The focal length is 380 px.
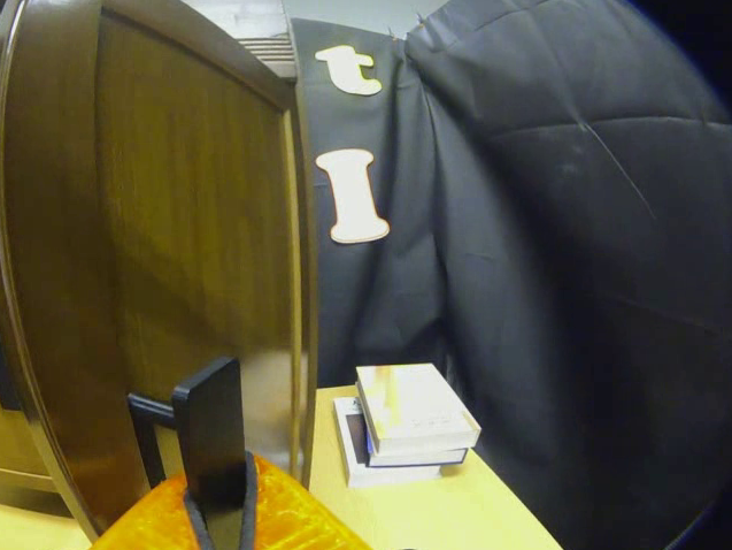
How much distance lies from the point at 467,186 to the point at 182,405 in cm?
106.8

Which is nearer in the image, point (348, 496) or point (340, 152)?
point (348, 496)

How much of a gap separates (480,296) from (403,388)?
1.462 feet

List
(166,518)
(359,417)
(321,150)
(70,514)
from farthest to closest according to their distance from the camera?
(321,150) > (359,417) > (70,514) > (166,518)

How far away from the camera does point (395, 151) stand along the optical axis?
44.89 inches

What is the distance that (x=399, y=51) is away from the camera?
3.841 ft

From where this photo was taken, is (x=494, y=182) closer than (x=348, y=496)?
No

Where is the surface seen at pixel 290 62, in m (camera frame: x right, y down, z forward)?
(-0.049, -0.231, 0.297)

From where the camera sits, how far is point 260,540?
0.237 feet

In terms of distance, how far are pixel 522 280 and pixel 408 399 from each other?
48.2cm

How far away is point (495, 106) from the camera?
0.887m

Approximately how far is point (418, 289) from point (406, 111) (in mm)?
671

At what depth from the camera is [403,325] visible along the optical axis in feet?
3.805

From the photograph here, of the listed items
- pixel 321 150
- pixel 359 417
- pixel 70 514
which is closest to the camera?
pixel 70 514

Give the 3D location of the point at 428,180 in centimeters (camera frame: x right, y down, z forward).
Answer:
(22.0, -34.3, 116.6)

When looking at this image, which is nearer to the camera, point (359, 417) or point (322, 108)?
point (359, 417)

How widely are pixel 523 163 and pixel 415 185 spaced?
1.291 feet

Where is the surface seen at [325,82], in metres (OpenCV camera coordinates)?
(-0.070, -0.729, 1.088)

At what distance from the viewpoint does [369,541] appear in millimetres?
388

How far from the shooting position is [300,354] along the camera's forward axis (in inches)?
13.78

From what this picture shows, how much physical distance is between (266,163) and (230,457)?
0.766ft

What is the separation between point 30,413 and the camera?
0.081m

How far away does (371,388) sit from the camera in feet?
2.233
